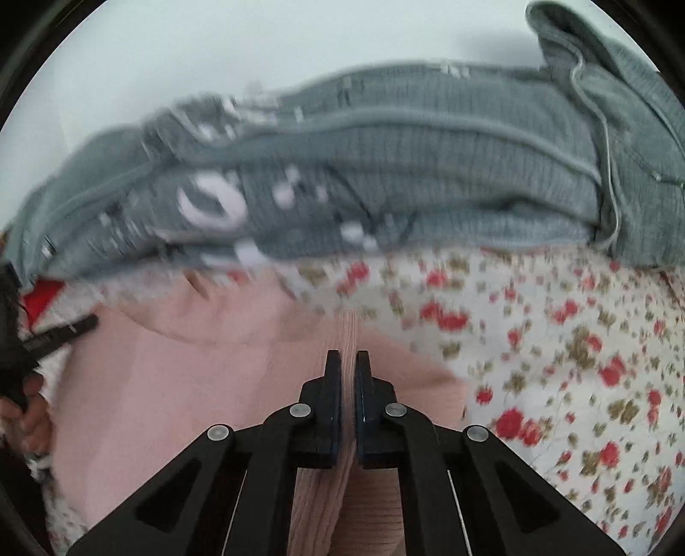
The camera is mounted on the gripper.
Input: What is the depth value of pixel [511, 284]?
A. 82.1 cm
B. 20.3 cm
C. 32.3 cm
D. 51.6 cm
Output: B. 20.3 cm
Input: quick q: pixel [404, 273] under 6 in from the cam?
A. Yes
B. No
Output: B. No
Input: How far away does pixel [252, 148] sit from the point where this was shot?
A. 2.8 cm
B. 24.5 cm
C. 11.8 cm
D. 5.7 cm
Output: B. 24.5 cm
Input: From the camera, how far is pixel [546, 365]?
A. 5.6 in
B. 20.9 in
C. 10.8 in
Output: A. 5.6 in
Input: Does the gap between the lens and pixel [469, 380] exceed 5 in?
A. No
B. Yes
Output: B. Yes
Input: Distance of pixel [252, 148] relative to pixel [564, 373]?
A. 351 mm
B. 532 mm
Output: A. 351 mm
